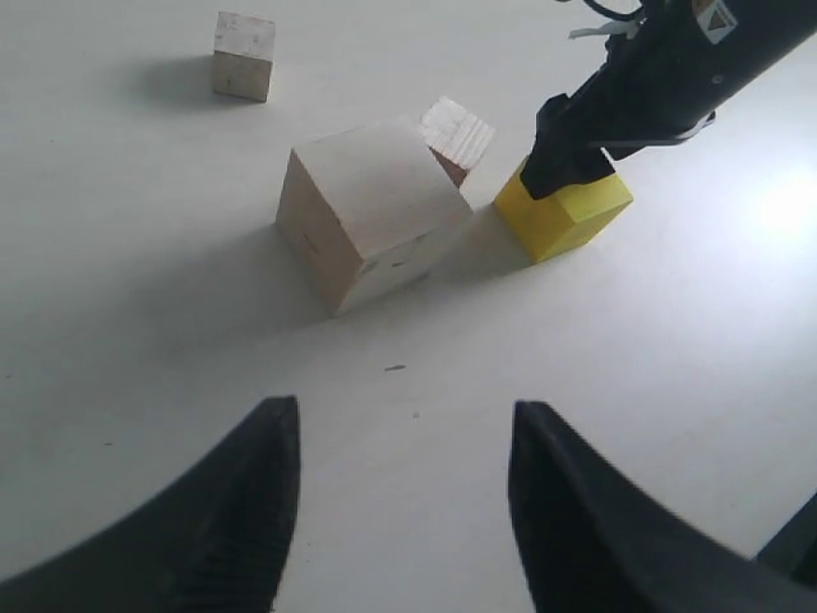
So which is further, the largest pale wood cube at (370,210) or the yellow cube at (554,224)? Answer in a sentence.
It would be the yellow cube.
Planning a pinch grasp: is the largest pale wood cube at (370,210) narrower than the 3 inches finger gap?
No
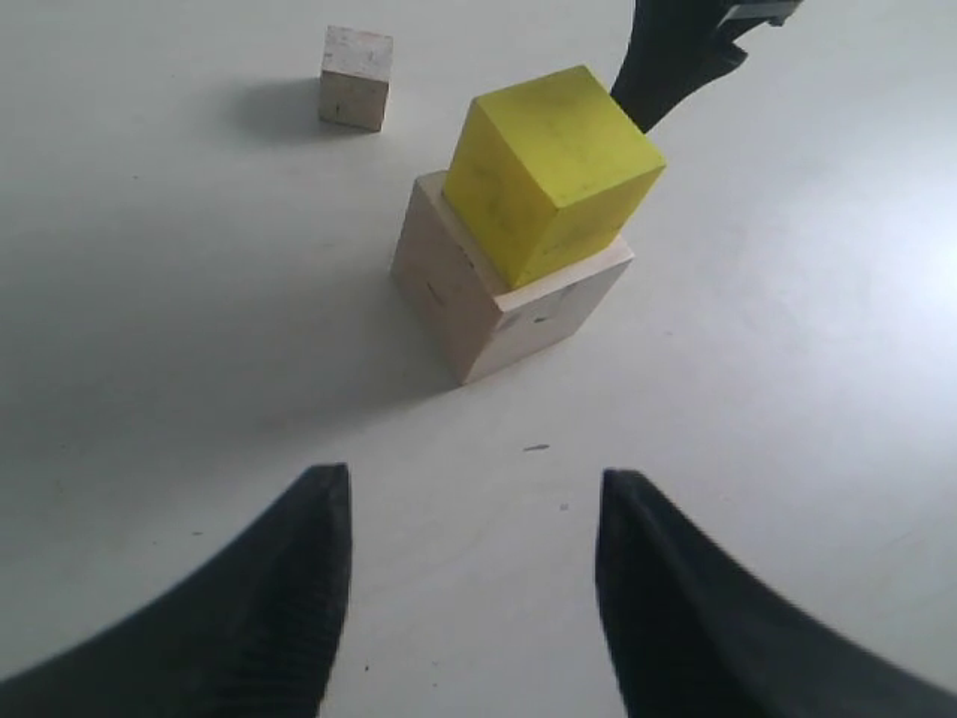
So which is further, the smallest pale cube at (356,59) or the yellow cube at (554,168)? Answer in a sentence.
It would be the smallest pale cube.
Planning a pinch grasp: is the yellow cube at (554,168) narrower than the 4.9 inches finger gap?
Yes
